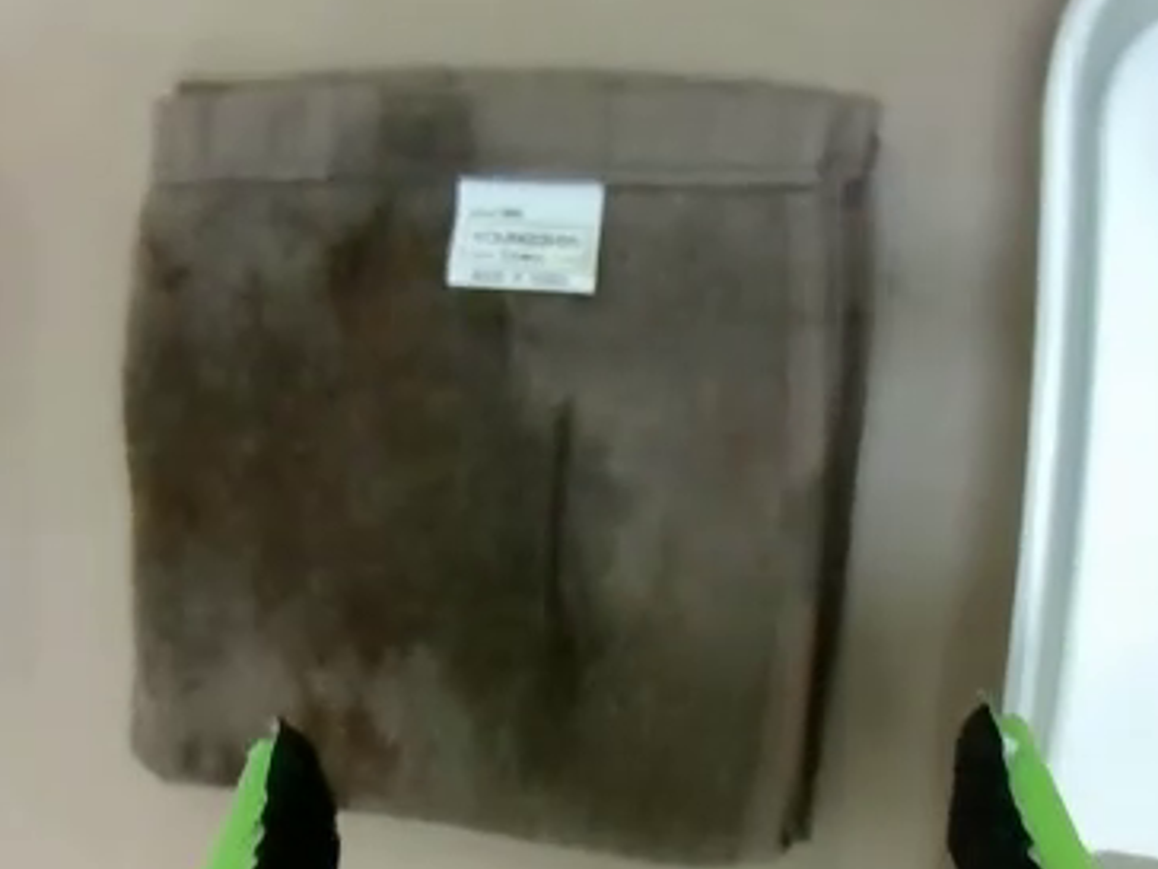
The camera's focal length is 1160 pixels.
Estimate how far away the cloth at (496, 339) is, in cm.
25.2
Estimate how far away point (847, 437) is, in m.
0.237
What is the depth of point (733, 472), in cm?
23.6
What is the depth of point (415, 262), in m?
0.244
